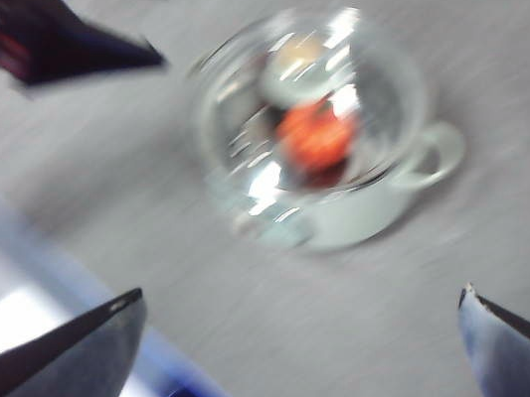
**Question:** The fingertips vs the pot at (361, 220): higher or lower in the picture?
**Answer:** Lower.

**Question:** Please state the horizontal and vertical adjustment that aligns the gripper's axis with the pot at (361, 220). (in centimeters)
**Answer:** Right 5.8 centimeters, down 9.7 centimeters.

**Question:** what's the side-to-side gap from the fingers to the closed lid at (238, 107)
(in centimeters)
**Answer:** Left 7.8 centimeters.

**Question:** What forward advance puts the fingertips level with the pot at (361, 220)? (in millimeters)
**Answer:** Roughly 302 millimeters.

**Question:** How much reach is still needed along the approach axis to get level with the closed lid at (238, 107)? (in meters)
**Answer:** Roughly 0.430 meters.

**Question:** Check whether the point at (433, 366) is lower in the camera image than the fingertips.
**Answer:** Yes.

